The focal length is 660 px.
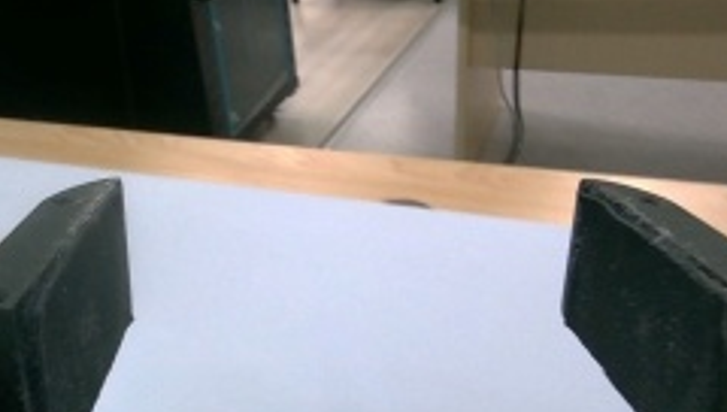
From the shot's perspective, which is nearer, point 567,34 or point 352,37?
point 567,34

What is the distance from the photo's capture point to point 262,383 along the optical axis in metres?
0.288

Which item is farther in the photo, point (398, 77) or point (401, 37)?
point (401, 37)

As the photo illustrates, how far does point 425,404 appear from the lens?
27.5cm

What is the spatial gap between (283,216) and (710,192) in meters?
0.269

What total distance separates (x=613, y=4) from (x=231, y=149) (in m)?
1.059

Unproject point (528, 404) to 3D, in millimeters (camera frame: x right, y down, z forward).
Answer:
(65, 79, 272)

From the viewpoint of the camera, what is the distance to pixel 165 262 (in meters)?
0.372

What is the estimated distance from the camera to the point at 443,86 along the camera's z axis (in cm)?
228.0

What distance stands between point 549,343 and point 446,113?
182.4 cm

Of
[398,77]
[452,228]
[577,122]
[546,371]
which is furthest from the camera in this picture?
[398,77]

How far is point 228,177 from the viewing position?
1.584 ft

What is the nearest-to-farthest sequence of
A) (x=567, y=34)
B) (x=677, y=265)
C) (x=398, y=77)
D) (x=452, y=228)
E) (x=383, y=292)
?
(x=677, y=265) → (x=383, y=292) → (x=452, y=228) → (x=567, y=34) → (x=398, y=77)

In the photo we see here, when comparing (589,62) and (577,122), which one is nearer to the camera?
(589,62)

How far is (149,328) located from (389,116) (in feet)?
5.945

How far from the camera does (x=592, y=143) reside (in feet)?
6.042

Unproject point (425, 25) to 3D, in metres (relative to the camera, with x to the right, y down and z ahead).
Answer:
(0.263, -0.784, 2.881)

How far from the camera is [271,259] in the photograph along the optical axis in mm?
368

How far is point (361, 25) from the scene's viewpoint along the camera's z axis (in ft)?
9.728

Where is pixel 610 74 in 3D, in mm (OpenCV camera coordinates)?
(500, -271, 1393)

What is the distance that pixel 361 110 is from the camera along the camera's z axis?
2157 millimetres

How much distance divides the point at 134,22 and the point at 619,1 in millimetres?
1040

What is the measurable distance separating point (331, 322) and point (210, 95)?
1.401 meters
